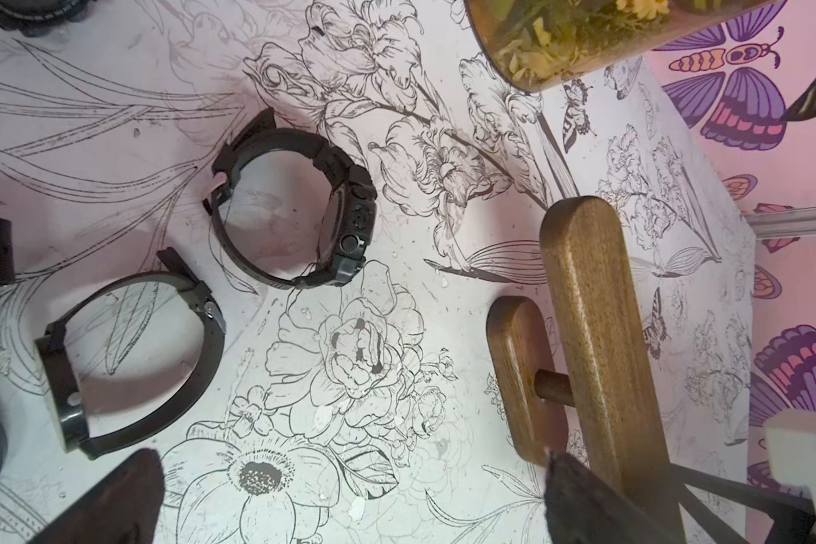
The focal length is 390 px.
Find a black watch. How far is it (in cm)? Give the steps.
Location: (259, 139)
Edge pixels: (213, 164), (365, 251)
Apparent size = sqrt((365 - 213)**2 + (251 - 164)**2) = 175 px
Real size ~ 7.8 cm
Depth = focal length * real size / apparent size = 390 * 7.8 / 175 = 17.4 cm
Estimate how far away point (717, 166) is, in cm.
64.8
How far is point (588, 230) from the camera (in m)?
0.222
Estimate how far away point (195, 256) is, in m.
0.190
